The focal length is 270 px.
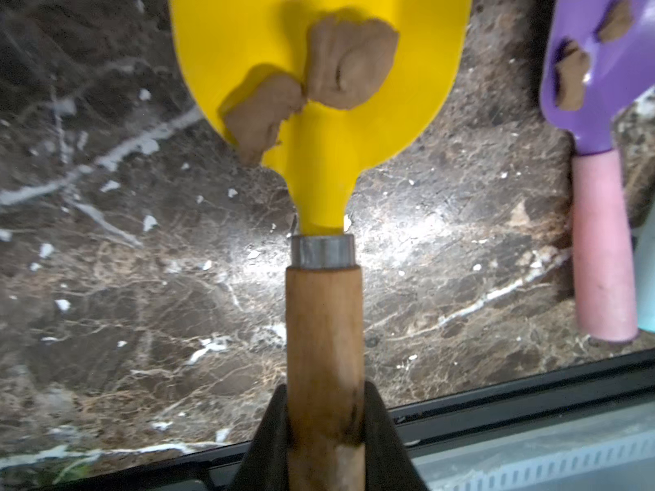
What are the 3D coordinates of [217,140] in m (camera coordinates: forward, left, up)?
(0.129, 0.052, 0.047)

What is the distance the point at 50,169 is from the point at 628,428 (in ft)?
1.460

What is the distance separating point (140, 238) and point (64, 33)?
0.086 metres

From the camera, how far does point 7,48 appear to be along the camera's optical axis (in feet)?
0.348

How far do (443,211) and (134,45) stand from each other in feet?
0.540

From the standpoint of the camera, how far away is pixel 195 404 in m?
0.186

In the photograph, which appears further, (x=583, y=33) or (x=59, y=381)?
(x=59, y=381)

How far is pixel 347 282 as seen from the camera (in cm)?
7.1

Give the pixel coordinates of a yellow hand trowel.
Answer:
(322,178)

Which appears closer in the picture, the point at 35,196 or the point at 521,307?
the point at 35,196

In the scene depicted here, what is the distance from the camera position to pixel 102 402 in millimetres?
176

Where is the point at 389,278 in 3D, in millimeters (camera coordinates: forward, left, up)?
(168, -37, -18)

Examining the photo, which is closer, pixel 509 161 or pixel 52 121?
pixel 52 121

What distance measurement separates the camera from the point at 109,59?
112 mm

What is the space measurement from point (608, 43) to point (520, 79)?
1.47 inches

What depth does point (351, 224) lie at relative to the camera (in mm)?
152

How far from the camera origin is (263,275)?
0.157 metres

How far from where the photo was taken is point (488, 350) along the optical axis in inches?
7.91
